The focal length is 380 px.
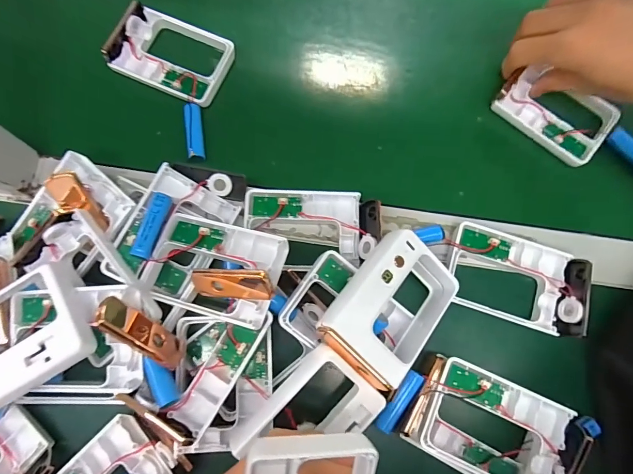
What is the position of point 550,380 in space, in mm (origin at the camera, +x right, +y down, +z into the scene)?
(191, 118, 312)

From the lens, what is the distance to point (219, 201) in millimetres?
307

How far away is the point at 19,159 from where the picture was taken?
28.8 cm

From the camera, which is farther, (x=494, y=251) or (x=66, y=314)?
(x=494, y=251)

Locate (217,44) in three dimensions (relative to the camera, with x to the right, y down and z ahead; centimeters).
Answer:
(-9.0, -17.4, 34.6)

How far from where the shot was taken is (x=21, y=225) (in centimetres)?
28.1

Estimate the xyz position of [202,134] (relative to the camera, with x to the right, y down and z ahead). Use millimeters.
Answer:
(-101, -89, 332)

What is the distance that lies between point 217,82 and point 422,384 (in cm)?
30.3

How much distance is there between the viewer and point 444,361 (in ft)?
0.910

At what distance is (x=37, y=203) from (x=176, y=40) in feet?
0.672

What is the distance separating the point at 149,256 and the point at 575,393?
1.144 ft

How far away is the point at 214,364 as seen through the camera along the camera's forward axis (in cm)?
25.3

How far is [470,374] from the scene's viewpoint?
278 millimetres

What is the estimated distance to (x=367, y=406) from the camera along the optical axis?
26.0 centimetres

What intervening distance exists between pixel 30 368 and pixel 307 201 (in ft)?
0.726

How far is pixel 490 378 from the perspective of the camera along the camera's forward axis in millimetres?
277

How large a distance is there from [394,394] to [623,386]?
0.165 metres

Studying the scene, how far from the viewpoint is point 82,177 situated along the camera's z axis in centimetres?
27.5

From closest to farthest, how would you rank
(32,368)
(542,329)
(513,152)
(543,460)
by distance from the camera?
(32,368)
(543,460)
(542,329)
(513,152)

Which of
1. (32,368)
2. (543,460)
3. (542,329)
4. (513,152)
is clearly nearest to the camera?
(32,368)

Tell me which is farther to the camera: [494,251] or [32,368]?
[494,251]

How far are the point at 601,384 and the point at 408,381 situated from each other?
0.151 meters
